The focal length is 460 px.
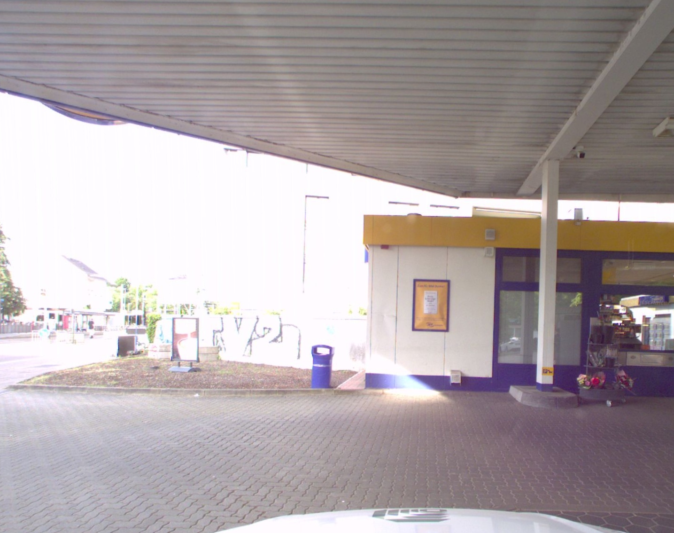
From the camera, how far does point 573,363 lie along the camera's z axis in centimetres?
855

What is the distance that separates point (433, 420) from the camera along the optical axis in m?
6.57

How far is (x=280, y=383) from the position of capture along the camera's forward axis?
34.3 ft

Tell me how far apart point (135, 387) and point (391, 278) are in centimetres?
620

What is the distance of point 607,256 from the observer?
8.64 metres

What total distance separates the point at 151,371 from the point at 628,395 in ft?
40.5

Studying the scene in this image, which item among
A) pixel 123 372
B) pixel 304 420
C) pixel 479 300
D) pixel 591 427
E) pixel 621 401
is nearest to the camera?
pixel 591 427

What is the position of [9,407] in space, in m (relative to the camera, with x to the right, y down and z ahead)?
(-6.30, 2.77, 9.64)

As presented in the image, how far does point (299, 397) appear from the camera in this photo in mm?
8930

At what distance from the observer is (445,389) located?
8.84 m

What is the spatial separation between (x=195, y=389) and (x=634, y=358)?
361 inches

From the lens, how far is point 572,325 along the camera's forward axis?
8.65 m

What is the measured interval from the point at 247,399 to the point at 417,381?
3.42m

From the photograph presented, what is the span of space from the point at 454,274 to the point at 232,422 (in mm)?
5049

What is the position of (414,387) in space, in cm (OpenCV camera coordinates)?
(161, 243, 903)

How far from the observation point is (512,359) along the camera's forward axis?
8802 millimetres

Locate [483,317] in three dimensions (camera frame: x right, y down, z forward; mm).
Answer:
(3025, 1004, 8957)

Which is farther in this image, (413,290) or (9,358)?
(9,358)

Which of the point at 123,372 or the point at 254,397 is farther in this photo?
the point at 123,372

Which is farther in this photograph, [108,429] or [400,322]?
[400,322]

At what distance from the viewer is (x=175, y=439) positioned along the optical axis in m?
6.25

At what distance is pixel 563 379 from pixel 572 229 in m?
3.01

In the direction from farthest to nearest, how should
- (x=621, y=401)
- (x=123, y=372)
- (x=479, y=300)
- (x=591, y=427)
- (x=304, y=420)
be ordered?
(x=123, y=372), (x=479, y=300), (x=621, y=401), (x=304, y=420), (x=591, y=427)
